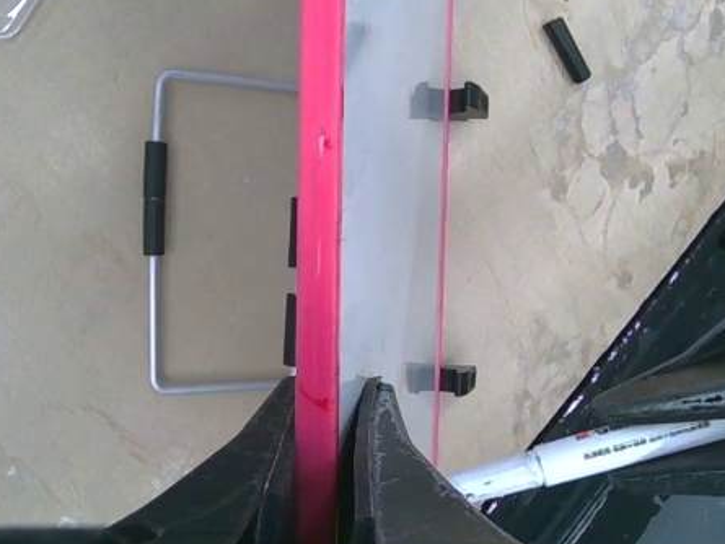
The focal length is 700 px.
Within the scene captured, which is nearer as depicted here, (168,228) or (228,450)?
(228,450)

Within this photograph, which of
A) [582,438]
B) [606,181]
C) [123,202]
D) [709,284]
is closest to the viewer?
[582,438]

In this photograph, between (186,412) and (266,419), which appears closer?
(266,419)

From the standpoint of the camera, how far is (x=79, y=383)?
325 millimetres

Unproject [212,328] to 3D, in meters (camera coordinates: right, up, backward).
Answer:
(-0.074, -0.028, -0.347)

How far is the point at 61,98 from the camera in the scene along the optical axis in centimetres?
31.1

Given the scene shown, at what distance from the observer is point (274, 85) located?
0.350 m

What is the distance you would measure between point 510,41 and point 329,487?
35.2cm

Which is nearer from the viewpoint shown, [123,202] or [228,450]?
[228,450]

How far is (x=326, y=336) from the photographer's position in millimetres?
104

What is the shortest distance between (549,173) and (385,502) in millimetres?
365

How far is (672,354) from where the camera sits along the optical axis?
470mm

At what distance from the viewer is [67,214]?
0.317 metres

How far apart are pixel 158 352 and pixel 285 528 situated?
0.833ft

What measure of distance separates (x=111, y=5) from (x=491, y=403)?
0.962 feet

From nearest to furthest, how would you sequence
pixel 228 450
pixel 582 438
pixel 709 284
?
1. pixel 228 450
2. pixel 582 438
3. pixel 709 284

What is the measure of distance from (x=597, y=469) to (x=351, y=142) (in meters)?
0.105

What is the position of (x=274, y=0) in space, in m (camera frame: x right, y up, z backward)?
(-0.043, 0.134, -0.346)

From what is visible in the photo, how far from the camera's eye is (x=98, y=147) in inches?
12.57

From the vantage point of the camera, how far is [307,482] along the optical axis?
10.4cm

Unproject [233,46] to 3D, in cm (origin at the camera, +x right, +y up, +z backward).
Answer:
(-6.2, 10.9, -34.0)

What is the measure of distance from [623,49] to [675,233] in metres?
0.126

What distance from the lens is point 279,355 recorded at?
36.2 cm
